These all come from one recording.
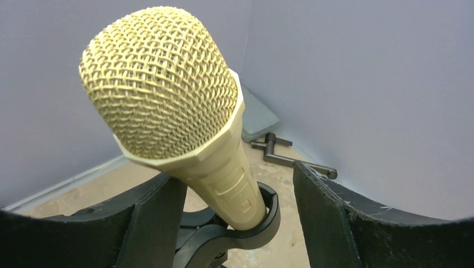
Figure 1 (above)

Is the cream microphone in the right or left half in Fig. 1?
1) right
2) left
2
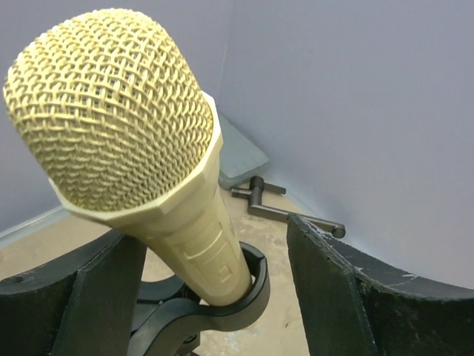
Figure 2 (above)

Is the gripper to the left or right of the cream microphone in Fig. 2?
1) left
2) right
2
